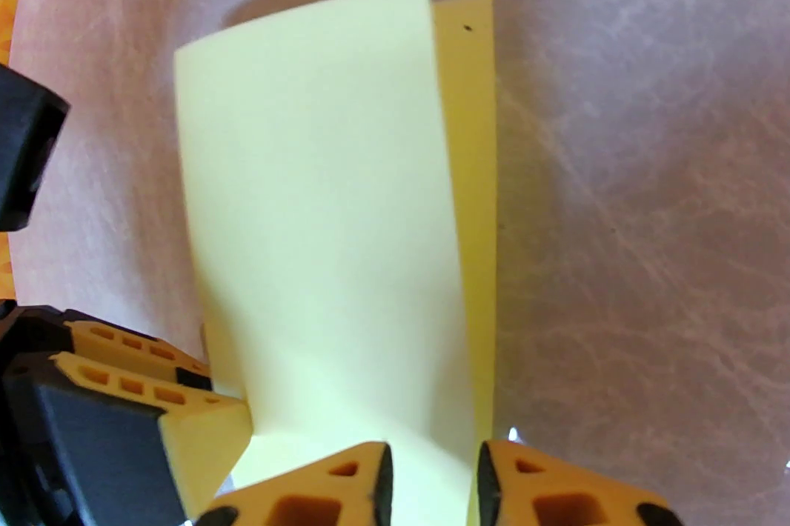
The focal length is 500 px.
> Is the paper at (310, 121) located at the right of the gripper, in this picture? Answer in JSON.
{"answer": false}
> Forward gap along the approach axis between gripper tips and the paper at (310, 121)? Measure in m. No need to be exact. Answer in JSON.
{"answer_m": 0.05}
